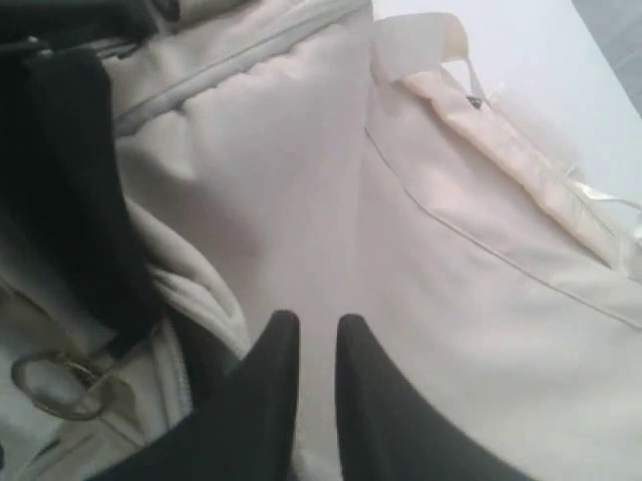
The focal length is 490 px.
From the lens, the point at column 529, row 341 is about 27.9 cm away.
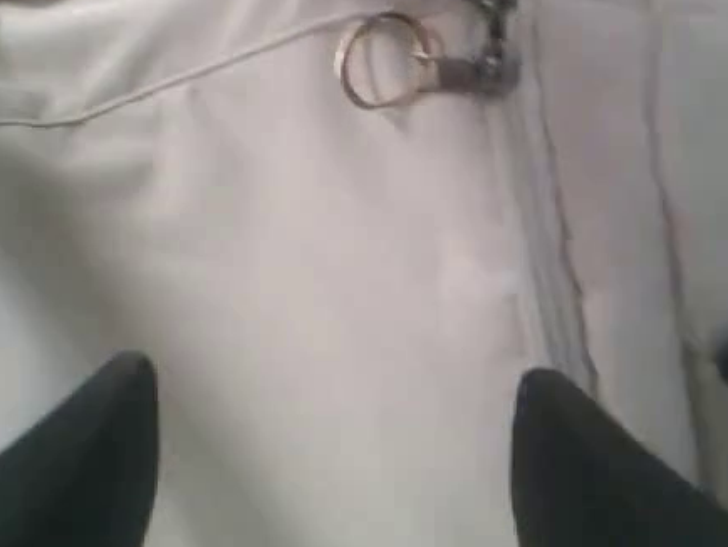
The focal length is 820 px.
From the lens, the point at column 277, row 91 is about 31.5 cm away.
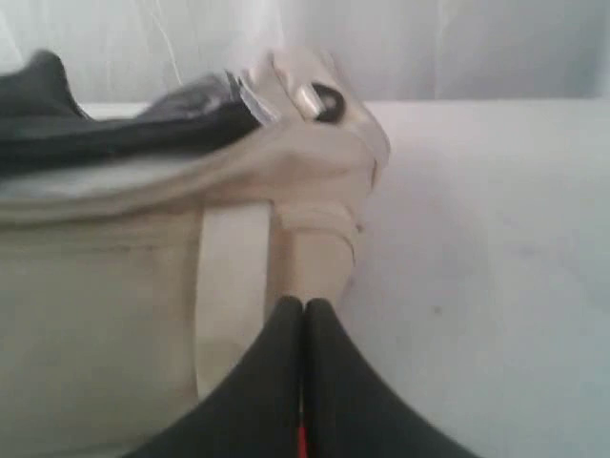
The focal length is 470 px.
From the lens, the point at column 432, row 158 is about 55.4 cm away.
